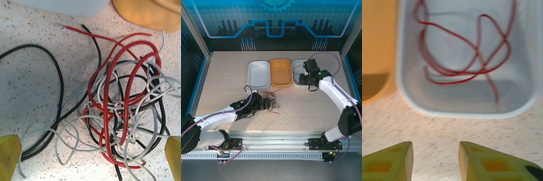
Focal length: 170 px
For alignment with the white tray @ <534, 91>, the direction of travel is right.
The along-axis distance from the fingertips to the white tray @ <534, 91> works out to 8.7 centimetres.
